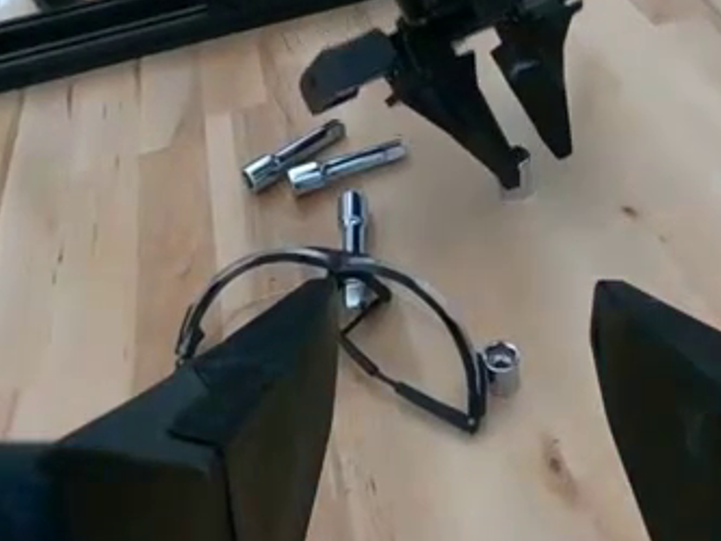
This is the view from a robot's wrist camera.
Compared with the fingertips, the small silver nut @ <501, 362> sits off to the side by 0.031 m to the right.
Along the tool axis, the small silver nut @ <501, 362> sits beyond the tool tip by 0.152 m.
